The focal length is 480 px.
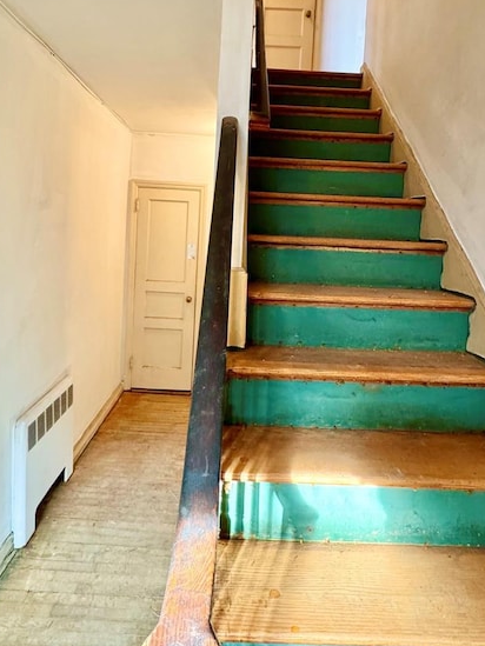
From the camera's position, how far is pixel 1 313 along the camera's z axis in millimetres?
2100

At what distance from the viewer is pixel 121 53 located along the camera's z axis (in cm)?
229

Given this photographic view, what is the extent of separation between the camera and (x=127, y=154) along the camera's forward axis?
426 centimetres

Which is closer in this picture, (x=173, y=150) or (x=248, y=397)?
(x=248, y=397)

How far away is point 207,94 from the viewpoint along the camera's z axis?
3.02 meters

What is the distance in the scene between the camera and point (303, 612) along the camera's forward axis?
1058 millimetres

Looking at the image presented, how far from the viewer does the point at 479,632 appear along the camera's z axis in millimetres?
1053

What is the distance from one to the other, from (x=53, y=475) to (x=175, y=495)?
724 millimetres

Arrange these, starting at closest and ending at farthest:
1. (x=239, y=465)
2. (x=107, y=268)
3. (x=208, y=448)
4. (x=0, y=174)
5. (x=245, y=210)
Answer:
1. (x=208, y=448)
2. (x=239, y=465)
3. (x=245, y=210)
4. (x=0, y=174)
5. (x=107, y=268)

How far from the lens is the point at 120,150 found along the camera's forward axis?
4.01m

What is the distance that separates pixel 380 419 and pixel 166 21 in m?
1.74

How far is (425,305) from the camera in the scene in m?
1.64

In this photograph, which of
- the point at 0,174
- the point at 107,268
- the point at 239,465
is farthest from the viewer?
the point at 107,268

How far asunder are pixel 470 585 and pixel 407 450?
314mm

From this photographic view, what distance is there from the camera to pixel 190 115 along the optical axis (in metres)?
3.61

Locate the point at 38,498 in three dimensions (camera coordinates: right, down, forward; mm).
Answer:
(-1043, 873, 2603)

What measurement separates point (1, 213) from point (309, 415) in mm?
1523

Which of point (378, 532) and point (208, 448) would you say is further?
point (378, 532)

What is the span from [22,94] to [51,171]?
0.49 m

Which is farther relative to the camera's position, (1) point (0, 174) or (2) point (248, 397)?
(1) point (0, 174)

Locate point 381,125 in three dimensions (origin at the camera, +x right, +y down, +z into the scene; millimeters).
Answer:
(802, -1140, 2667)

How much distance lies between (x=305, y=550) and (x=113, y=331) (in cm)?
331

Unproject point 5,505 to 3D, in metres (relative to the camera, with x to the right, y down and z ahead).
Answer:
(-1.09, 0.82, 2.34)
